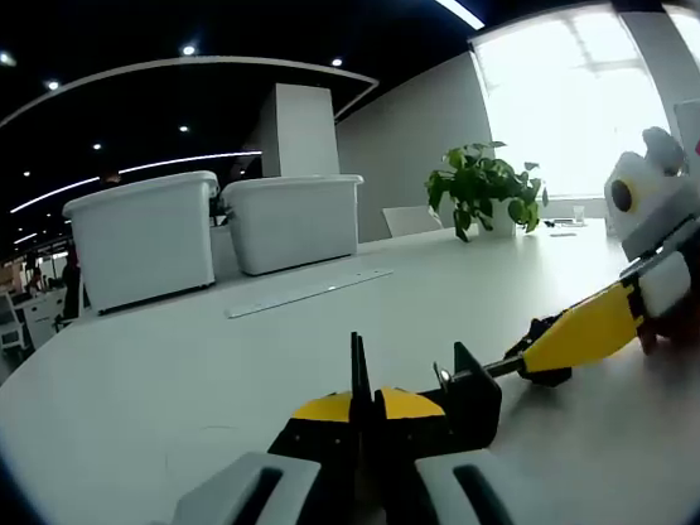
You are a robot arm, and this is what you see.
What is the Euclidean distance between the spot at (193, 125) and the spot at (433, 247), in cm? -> about 434.1cm
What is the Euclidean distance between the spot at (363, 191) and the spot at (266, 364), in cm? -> about 395.2cm
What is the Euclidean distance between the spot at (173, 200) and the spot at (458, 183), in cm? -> about 78.4cm
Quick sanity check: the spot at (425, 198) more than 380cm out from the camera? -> no
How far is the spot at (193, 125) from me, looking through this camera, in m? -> about 3.299m
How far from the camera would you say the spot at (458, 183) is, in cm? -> about 74.8cm
